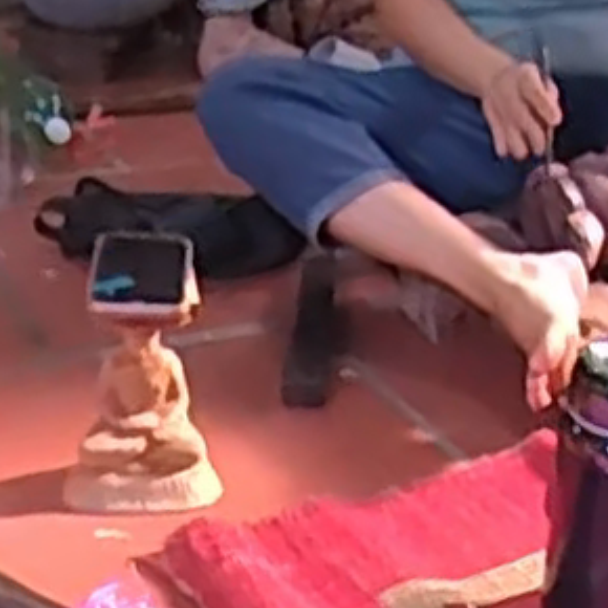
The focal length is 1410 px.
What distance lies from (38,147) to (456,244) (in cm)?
74.2

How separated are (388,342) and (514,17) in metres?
0.403

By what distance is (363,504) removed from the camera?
44.57 inches

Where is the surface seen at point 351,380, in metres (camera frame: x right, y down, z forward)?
(0.046, 0.074, 1.355)

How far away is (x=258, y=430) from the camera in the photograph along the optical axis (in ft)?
4.040

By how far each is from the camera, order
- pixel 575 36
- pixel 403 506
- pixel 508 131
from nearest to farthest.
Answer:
pixel 403 506 < pixel 508 131 < pixel 575 36

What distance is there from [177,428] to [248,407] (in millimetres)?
131

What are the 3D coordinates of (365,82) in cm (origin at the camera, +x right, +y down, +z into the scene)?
(6.6, -23.4, 149.8)

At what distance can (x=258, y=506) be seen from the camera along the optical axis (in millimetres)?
1127

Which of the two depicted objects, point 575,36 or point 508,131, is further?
point 575,36

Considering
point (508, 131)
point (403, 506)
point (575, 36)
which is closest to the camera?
point (403, 506)

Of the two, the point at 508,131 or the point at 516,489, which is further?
the point at 508,131

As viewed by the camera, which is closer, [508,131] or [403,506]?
[403,506]

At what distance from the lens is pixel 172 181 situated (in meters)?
1.868

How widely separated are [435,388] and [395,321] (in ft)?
0.338

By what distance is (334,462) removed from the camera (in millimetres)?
1196

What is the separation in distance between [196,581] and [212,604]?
2.6 centimetres

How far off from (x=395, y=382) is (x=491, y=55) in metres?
0.353

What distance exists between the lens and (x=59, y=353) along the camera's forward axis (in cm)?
138.3

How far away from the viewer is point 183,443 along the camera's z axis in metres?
1.145

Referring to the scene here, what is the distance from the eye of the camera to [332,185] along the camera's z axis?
4.586ft

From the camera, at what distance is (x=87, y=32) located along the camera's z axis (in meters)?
2.249

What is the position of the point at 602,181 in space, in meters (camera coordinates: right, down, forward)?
(0.283, -0.116, 1.322)
